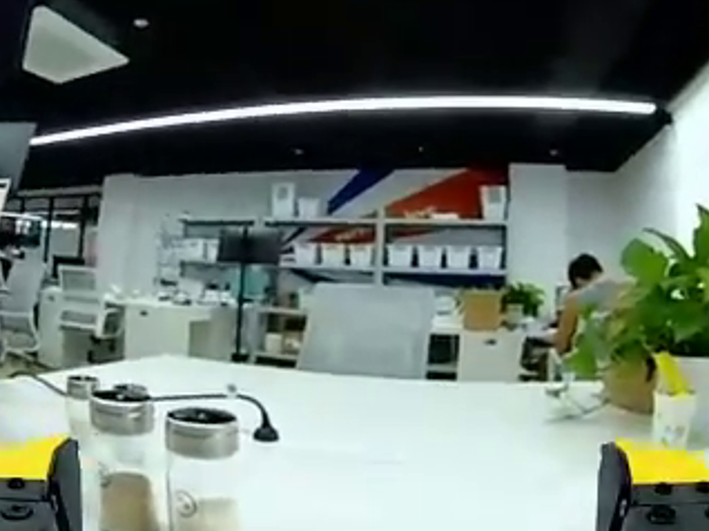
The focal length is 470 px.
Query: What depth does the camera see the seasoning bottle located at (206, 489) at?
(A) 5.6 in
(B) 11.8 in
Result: (B)
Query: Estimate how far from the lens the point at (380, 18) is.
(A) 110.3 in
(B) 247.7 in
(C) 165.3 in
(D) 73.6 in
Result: (A)
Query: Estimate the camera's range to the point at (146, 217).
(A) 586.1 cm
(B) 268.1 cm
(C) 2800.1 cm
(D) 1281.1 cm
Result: (A)
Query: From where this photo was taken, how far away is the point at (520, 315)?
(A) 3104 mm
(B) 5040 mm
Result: (A)
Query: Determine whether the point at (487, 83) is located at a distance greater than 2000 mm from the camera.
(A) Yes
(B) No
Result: (A)
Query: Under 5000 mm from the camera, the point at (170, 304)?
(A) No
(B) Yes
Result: (B)
